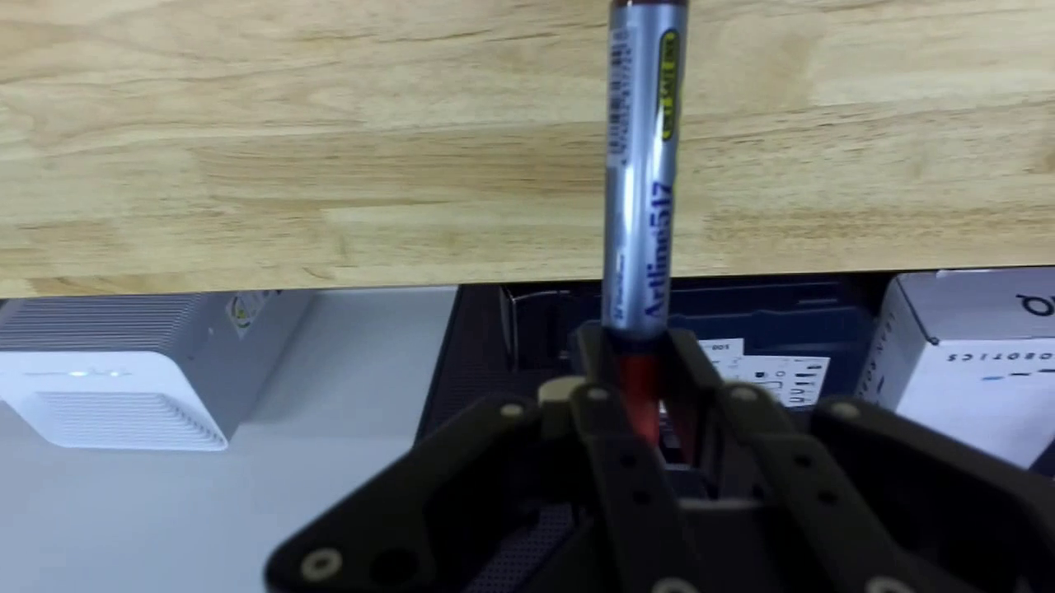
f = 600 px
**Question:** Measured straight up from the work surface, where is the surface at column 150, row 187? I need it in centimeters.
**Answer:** 0.0 cm.

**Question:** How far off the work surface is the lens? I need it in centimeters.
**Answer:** 34.4 cm.

